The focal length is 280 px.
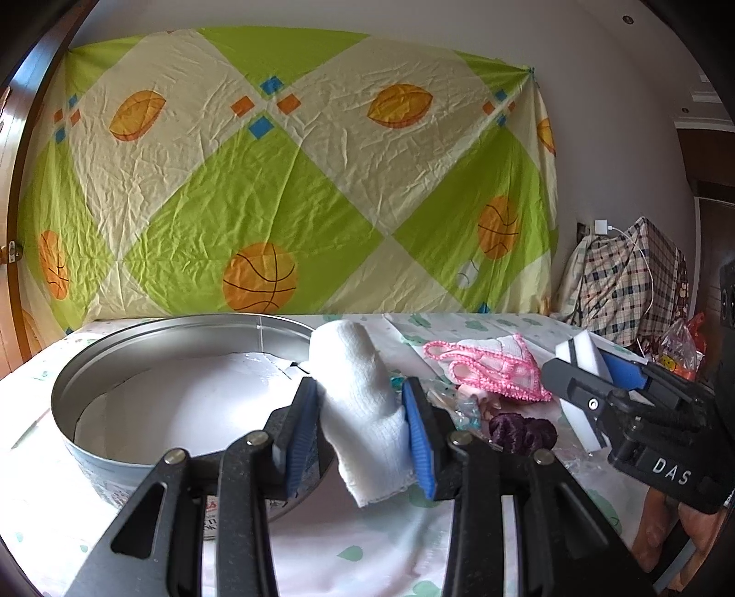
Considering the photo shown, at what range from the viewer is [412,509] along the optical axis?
0.15 m

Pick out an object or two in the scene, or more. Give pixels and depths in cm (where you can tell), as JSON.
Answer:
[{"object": "patterned sheet", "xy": [285, 184], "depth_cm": 45.9}, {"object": "dark purple scrunchie", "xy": [524, 434], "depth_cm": 16.6}, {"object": "pink-edged knitted cloth", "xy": [492, 368], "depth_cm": 22.8}, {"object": "round metal tin", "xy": [92, 441]}, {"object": "checked bag", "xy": [630, 285]}, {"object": "rolled white cloth", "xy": [361, 404], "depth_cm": 10.4}]

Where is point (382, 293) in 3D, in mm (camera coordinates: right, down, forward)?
(50, -45, 600)

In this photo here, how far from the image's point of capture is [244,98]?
386mm

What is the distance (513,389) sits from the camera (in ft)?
0.70

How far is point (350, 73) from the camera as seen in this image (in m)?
0.42

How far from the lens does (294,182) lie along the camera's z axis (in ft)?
1.52

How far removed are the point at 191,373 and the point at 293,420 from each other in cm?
27.0

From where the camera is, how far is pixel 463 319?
59.8 centimetres

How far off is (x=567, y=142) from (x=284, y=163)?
0.87 metres

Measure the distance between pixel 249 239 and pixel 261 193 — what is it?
0.09m

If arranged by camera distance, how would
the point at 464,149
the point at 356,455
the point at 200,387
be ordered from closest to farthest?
the point at 356,455 < the point at 200,387 < the point at 464,149

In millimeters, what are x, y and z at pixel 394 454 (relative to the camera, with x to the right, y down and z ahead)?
(13, 53, 96)

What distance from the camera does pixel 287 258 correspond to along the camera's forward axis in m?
0.51

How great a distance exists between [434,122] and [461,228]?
0.25 m

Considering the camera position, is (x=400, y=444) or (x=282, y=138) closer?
(x=400, y=444)

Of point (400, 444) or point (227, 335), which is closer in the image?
point (400, 444)

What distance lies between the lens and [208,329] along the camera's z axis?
32.6 cm
